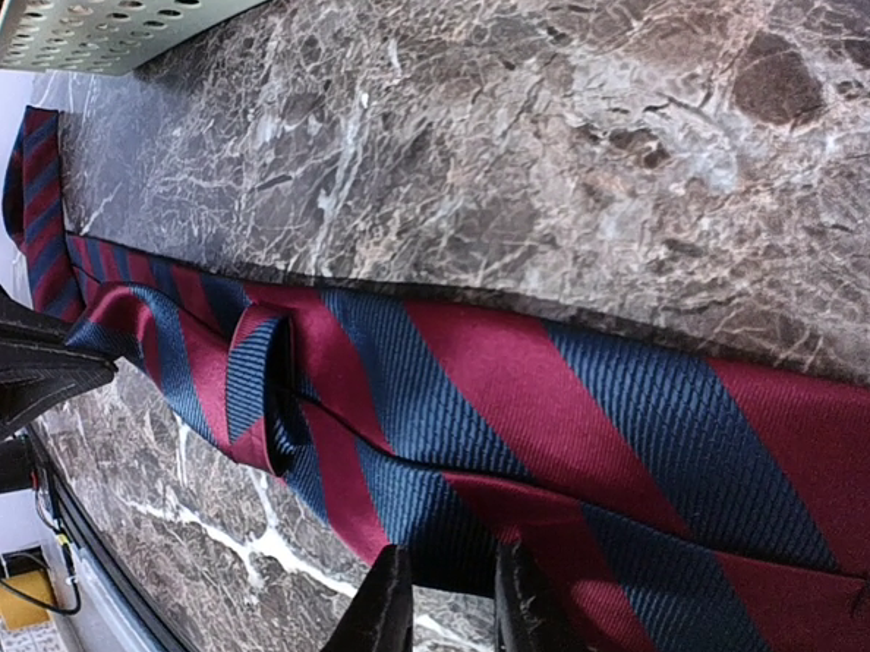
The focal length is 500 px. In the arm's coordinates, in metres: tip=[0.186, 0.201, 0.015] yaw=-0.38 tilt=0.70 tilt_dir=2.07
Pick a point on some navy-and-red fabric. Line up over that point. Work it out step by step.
Navy-and-red fabric: pixel (715, 509)
Where the gripper would land: (461, 561)
Error right in the image ≈ 0.049 m
Error up in the image ≈ 0.020 m
Image right, in the arm's axes = (cos(yaw), sin(yaw)) = (cos(-0.38), sin(-0.38)) = (0.929, -0.371)
Image up, in the arm's axes = (-sin(yaw), cos(yaw)) = (0.371, 0.929)
Move = error right × image right + error up × image up = 0.049 × (0.929, -0.371) + 0.020 × (0.371, 0.929) = (0.053, 0.000) m
Target = tip + move = (0.186, 0.201) + (0.053, 0.000) = (0.239, 0.201) m
Distance to move = √(0.053² + 0.000²) = 0.053 m
Already lined up (within 0.02 m)? 0.053 ≥ 0.02, so no
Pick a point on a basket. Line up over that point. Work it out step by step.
Basket: pixel (95, 16)
Where the gripper would land: (461, 561)
Error right in the image ≈ -0.128 m
Error up in the image ≈ 0.159 m
Image right, in the arm's axes = (cos(yaw), sin(yaw)) = (cos(-0.38), sin(-0.38)) = (0.929, -0.371)
Image up, in the arm's axes = (-sin(yaw), cos(yaw)) = (0.371, 0.929)
Move = error right × image right + error up × image up = -0.128 × (0.929, -0.371) + 0.159 × (0.371, 0.929) = (-0.060, 0.195) m
Target = tip + move = (0.186, 0.201) + (-0.060, 0.195) = (0.126, 0.396) m
Distance to move = √((-0.060)² + 0.195²) = 0.204 m
Already lined up (within 0.02 m)? 0.204 ≥ 0.02, so no
